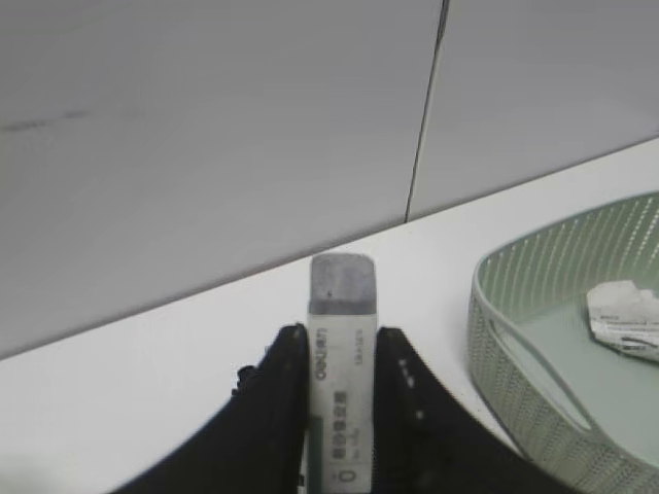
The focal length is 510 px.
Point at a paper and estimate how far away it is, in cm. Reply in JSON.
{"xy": [623, 318], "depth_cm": 33.8}
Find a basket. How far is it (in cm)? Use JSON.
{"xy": [515, 360], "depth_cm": 26.4}
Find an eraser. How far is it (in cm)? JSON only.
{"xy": [341, 308], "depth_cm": 10.5}
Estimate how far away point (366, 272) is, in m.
0.11
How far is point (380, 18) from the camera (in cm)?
33.3
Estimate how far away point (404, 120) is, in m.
0.40
